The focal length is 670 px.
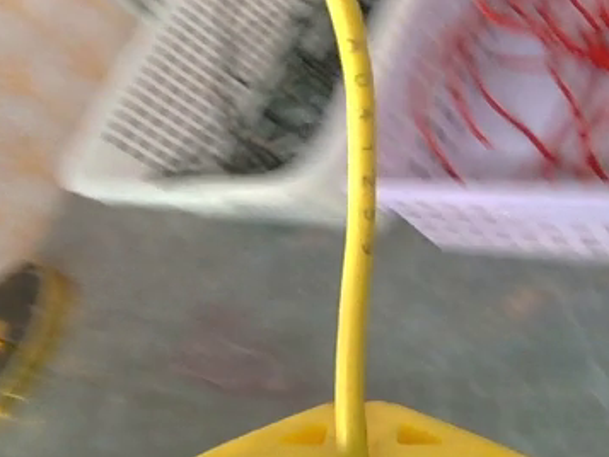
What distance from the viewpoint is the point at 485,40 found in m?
0.41

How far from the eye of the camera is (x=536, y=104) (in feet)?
1.24

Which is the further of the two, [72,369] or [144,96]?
[72,369]

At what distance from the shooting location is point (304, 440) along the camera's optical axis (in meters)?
0.08

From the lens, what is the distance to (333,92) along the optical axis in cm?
49.2

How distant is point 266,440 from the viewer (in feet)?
0.27

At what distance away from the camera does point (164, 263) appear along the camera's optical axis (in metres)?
0.55

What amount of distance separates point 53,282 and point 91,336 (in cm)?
8.4

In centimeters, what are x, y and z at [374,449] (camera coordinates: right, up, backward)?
(0.8, -2.5, -7.6)

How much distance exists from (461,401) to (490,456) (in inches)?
10.45

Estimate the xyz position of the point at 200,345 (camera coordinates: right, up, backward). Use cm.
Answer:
(-7.0, -7.9, -47.0)

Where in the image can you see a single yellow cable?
(355, 140)

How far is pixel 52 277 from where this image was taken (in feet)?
2.04

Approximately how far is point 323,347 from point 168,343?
14.5 centimetres

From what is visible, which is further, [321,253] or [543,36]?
[321,253]

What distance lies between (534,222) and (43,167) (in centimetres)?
65.2

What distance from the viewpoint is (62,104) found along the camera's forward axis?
0.81 m

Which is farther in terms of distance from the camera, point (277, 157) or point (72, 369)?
point (72, 369)
